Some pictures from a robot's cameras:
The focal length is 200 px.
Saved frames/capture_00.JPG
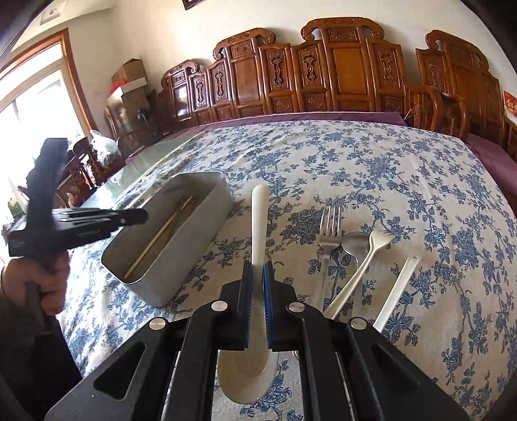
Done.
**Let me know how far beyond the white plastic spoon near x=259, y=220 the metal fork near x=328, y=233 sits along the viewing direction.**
Roughly 9.2 cm.

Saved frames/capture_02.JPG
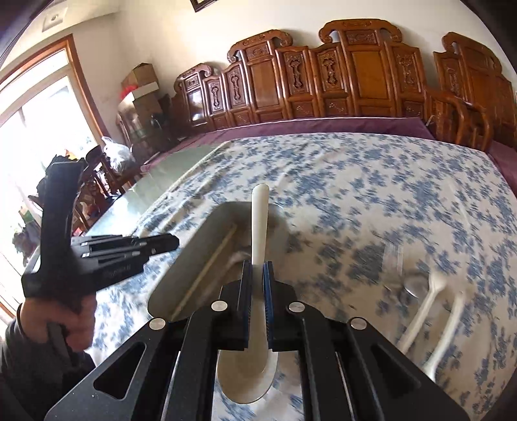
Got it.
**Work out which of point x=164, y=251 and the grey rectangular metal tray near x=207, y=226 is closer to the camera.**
Point x=164, y=251.

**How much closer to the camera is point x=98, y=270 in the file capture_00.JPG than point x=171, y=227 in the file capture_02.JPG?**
13.9 cm.

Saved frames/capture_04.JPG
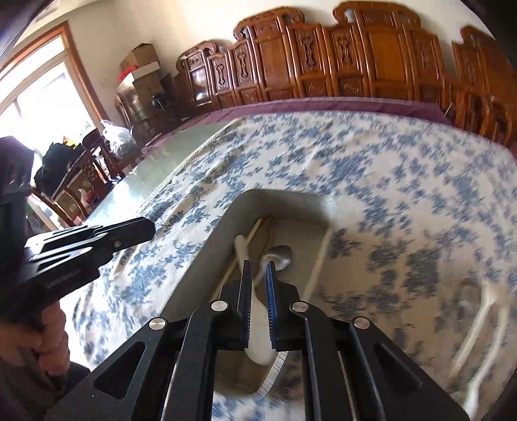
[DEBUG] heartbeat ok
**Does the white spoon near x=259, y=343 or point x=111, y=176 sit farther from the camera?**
Point x=111, y=176.

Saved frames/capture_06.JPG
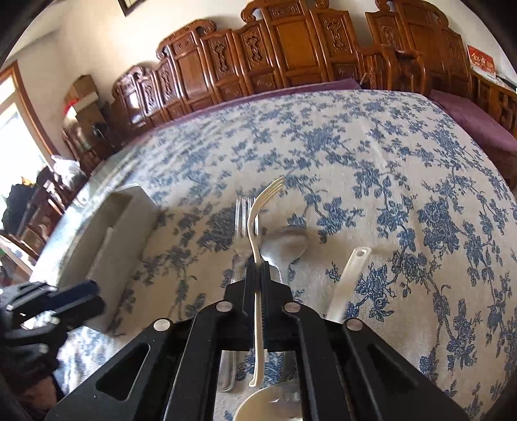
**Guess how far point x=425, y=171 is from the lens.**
Roughly 17.6 cm.

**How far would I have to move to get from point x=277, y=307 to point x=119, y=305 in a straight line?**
Roughly 21.7 cm.

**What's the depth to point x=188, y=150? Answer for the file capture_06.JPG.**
Roughly 40.4 cm.

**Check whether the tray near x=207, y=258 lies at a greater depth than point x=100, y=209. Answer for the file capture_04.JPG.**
No.

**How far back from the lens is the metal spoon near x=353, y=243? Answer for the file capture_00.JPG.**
Roughly 20.7 cm.

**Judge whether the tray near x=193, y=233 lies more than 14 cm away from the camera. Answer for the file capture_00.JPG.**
Yes.

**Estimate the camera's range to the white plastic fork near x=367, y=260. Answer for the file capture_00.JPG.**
Roughly 16.7 cm.

